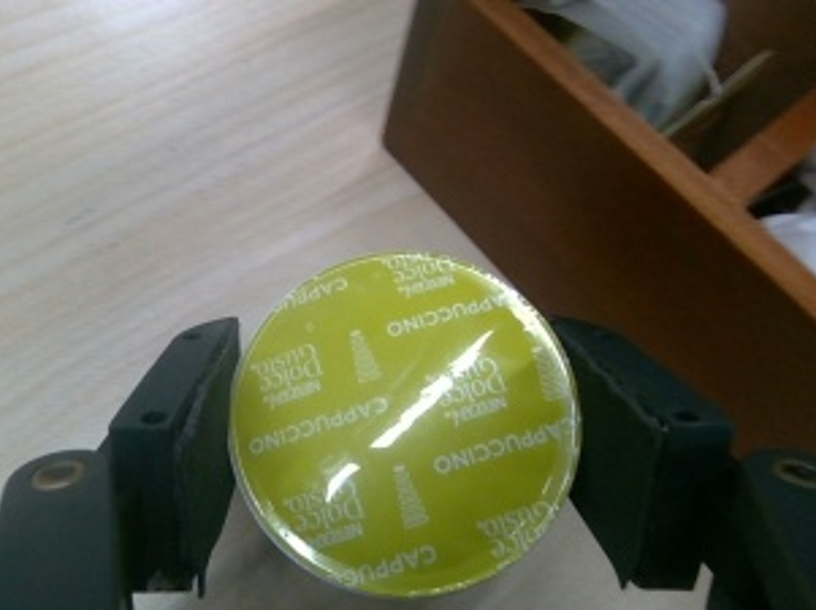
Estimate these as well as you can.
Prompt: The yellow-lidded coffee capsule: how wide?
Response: 4.7 cm

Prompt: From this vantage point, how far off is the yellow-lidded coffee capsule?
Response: 7.6 cm

